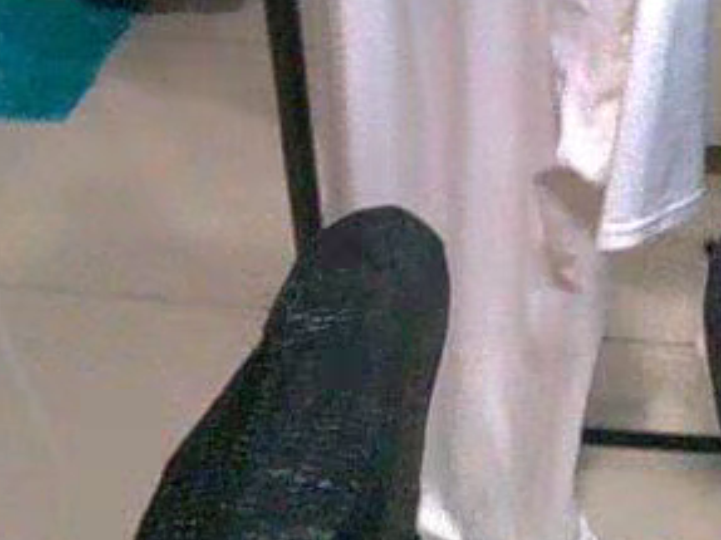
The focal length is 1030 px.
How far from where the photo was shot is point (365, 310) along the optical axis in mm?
77

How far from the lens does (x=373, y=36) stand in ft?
2.087

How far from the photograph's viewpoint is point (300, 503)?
63mm

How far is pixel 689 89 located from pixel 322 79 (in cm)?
32.6

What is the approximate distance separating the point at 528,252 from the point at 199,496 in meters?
0.570

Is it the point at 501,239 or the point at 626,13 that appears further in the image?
the point at 501,239

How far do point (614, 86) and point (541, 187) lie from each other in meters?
0.116

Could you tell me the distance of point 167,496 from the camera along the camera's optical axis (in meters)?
0.068

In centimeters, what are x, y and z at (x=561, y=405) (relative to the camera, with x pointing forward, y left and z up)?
(71.2, -14.1, -9.5)

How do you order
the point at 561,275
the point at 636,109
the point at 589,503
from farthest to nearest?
the point at 589,503 > the point at 561,275 > the point at 636,109

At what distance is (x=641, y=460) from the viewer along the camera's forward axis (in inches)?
37.10

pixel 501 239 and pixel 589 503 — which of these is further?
pixel 589 503

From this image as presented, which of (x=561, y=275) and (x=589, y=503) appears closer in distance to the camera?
(x=561, y=275)

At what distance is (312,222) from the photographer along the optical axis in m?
0.706

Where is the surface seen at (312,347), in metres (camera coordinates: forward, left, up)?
(0.074, 0.003, -0.005)

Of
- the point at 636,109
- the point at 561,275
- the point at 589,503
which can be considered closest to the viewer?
the point at 636,109

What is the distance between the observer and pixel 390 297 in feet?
0.260

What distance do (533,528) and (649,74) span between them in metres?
0.500

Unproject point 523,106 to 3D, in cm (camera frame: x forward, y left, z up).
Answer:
(54.4, -8.9, 8.9)

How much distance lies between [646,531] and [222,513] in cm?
89.4

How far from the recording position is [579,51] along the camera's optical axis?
18.85 inches

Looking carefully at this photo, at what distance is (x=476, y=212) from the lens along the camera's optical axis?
0.638 m

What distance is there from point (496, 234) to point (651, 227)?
172 millimetres
